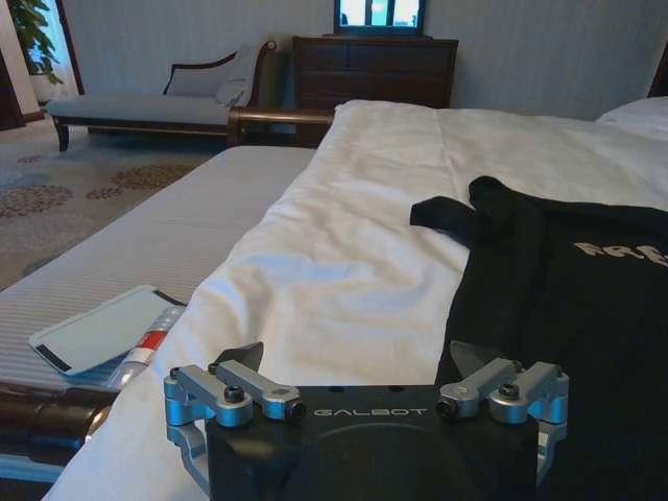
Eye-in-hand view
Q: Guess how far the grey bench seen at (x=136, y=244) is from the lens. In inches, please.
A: 34.8 inches
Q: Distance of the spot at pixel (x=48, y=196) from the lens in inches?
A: 93.7 inches
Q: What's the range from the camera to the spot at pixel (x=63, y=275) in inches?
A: 30.2 inches
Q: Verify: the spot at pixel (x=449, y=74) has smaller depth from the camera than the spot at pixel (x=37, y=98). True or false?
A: true
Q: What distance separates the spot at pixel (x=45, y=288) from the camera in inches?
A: 28.6 inches
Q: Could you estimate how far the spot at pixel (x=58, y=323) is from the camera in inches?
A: 24.8 inches
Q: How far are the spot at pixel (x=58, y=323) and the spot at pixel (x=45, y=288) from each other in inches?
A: 5.5 inches
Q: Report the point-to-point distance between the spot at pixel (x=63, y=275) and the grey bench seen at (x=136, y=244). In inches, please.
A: 6.1 inches
